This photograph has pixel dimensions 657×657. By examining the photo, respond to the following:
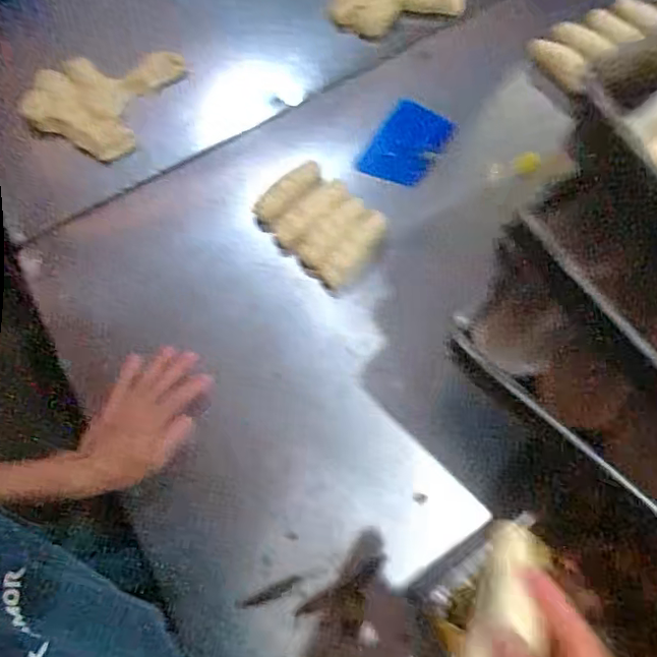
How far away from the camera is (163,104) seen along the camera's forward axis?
81.1 centimetres

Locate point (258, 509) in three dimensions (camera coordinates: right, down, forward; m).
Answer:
(-0.071, 0.183, 0.575)

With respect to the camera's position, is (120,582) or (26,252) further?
(26,252)

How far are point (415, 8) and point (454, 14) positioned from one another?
0.196 ft

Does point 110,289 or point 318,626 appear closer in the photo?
point 318,626

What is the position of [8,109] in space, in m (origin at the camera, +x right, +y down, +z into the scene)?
(-0.451, -0.309, 0.800)

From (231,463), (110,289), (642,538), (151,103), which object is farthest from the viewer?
(151,103)

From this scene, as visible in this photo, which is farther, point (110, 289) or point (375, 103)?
point (375, 103)

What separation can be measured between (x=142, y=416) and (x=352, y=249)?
30.2 centimetres

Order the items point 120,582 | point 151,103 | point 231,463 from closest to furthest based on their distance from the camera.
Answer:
point 120,582 → point 231,463 → point 151,103

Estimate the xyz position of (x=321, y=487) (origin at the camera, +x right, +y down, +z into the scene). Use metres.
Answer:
(-0.007, 0.164, 0.584)

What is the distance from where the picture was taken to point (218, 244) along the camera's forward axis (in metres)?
0.712

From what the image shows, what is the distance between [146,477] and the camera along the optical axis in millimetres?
577

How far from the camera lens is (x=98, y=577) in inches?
20.82

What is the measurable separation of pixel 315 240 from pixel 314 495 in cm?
29.1

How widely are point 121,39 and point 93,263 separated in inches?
20.28

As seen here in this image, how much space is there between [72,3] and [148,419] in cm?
80.9

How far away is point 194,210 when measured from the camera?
74.8 centimetres

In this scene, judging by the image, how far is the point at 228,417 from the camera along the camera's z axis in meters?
0.614

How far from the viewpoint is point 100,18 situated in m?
1.002

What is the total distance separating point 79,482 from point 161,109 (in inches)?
20.71

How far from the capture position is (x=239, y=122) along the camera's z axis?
2.631 ft

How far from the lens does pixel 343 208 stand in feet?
2.216
